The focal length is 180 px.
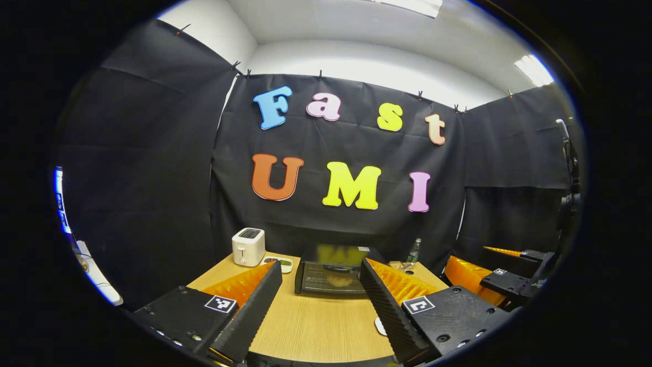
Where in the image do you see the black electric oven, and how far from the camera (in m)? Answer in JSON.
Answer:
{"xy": [332, 272], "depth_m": 0.527}

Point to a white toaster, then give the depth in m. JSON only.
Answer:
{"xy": [248, 246], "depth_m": 0.664}

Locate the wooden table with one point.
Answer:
(316, 326)

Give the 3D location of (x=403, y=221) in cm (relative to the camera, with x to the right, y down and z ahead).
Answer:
(49.1, 26.6, 101.3)

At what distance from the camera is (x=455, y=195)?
0.979m

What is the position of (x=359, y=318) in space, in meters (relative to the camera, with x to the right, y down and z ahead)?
(0.108, 0.494, 0.404)

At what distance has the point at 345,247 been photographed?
685 millimetres

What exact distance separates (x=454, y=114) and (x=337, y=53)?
1.110 metres

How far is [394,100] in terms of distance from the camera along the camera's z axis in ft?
3.541

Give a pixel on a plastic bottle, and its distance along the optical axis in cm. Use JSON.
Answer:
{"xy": [413, 250], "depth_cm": 77.0}

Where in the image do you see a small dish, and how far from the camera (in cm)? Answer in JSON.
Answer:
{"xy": [287, 268], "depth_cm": 71.7}

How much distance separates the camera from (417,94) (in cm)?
110.4

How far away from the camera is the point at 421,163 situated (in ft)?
3.435

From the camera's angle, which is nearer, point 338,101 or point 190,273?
point 190,273

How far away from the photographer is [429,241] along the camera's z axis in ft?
3.215

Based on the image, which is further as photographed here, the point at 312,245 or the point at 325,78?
the point at 325,78

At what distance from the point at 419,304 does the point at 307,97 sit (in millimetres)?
1223

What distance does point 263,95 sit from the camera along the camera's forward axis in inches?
39.43

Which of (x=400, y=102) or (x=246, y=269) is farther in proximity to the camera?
(x=400, y=102)

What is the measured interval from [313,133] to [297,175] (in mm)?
309

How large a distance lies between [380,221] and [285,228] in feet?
1.876

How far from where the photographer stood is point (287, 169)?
1.023 meters
